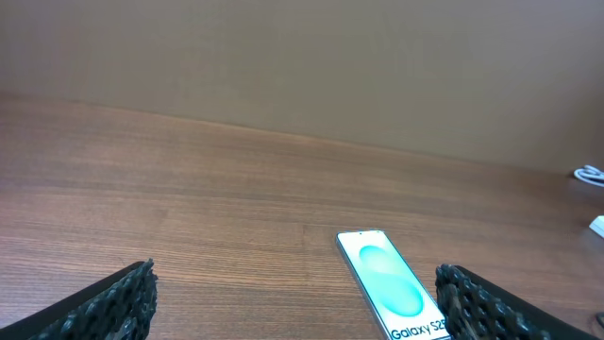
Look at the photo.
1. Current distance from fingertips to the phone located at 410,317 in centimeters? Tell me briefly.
Distance is 24.5 cm.
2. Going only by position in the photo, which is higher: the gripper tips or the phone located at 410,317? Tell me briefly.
In the photo, the gripper tips appear higher than the phone located at 410,317.
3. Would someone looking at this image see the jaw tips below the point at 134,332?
No.
